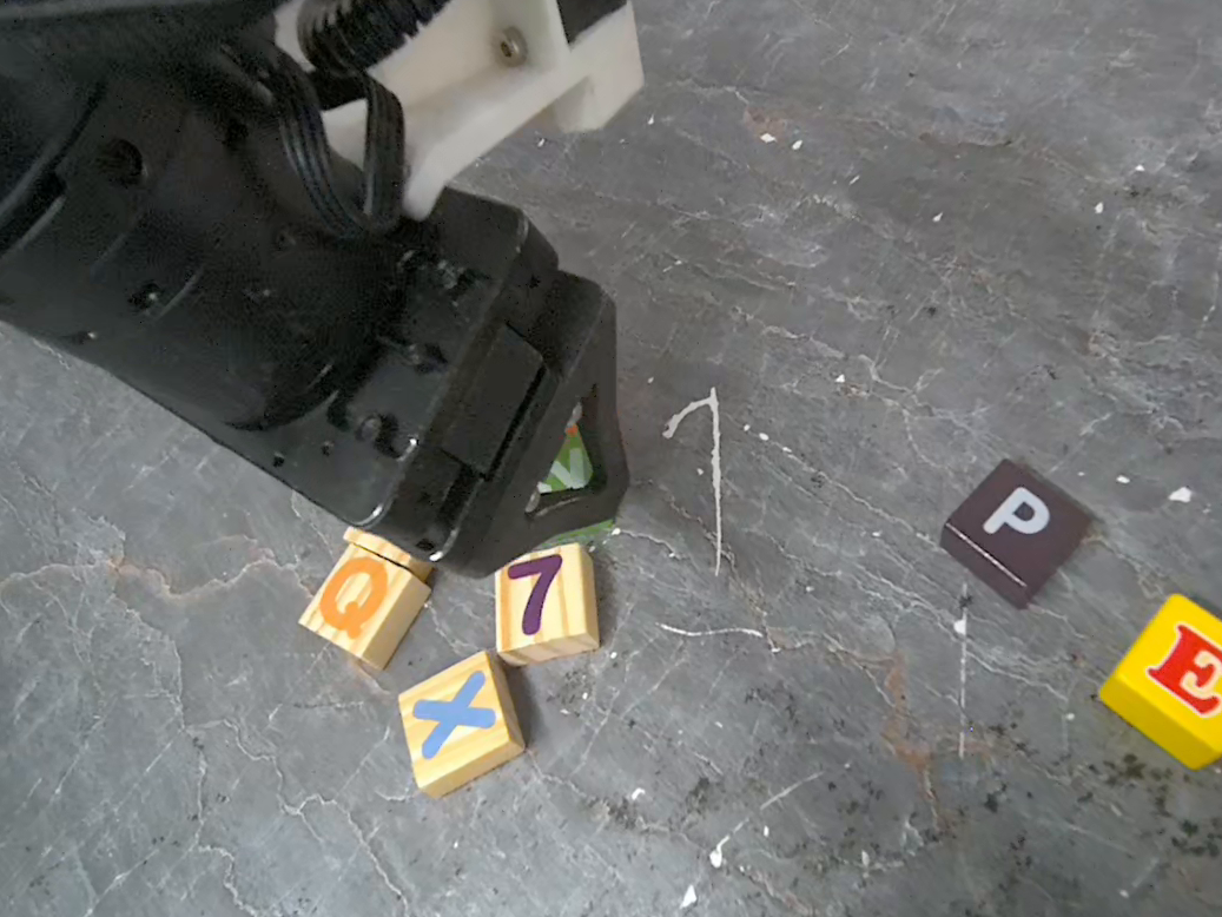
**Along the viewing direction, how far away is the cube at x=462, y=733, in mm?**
235 mm

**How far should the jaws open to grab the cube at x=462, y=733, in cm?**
3.3 cm

